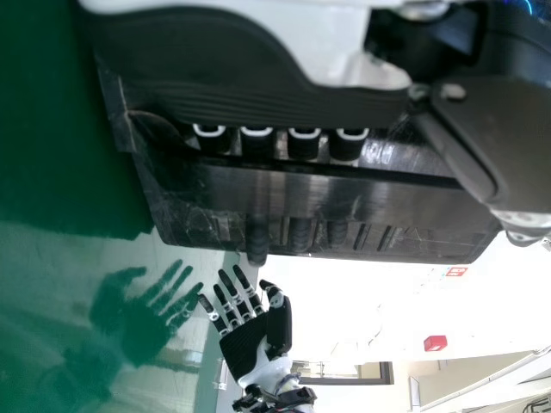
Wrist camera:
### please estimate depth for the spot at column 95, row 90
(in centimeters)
14.4 cm.

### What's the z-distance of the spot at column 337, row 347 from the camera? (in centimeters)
114.8 cm.

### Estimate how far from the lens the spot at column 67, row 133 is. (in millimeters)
127 mm.

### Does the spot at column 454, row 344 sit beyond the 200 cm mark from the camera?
No.

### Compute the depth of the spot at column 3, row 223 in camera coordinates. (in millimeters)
93 mm.

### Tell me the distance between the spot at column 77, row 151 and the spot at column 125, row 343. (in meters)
0.134 m.

